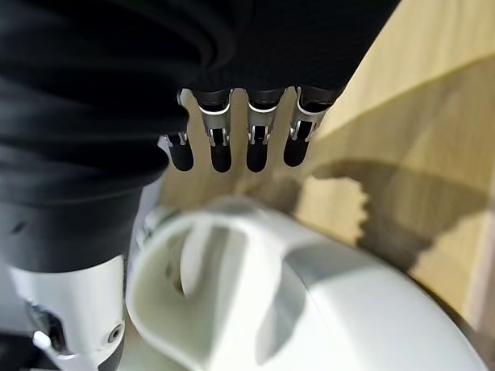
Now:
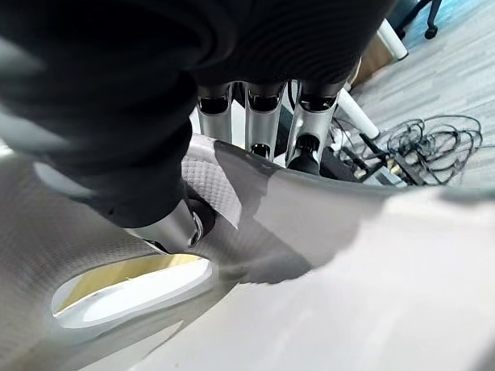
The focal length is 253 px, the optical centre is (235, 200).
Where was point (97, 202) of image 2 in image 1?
on the gripper
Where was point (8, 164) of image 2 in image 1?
out of view
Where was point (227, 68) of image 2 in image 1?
on the gripper
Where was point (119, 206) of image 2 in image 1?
on the gripper
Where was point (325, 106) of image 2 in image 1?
on the gripper
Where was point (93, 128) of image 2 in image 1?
on the gripper
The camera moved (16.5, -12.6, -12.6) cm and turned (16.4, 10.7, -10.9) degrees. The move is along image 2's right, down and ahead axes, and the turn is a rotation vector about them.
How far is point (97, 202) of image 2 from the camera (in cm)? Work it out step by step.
Same point in image 1: it moves with the camera, so can't triangulate
Depth by eye ≈ 6.4 cm
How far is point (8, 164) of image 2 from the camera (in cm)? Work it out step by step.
Same point in image 1: out of view, so can't triangulate
Depth by eye ≈ 7.8 cm
